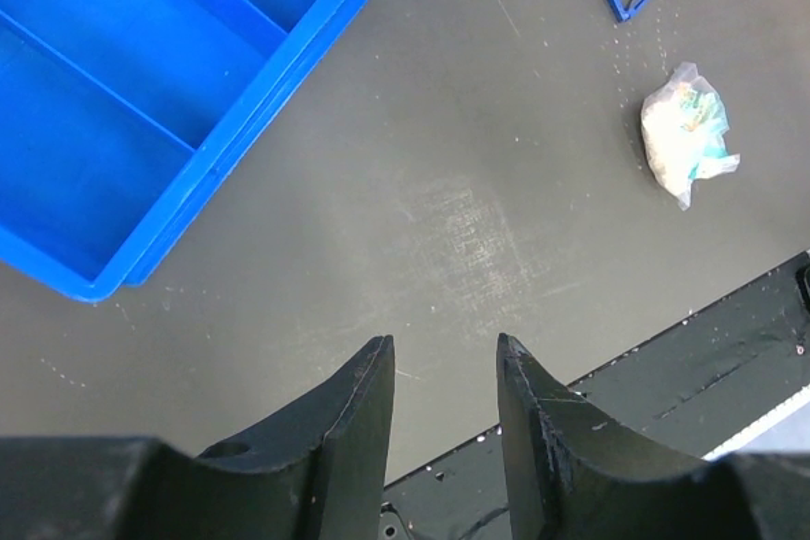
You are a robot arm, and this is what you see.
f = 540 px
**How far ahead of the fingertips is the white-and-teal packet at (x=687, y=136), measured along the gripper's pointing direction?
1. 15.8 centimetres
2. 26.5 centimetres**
2. 26.5 centimetres

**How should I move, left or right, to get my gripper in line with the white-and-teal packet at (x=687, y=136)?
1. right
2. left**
1. right

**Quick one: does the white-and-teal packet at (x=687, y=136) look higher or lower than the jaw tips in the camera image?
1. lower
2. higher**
2. higher

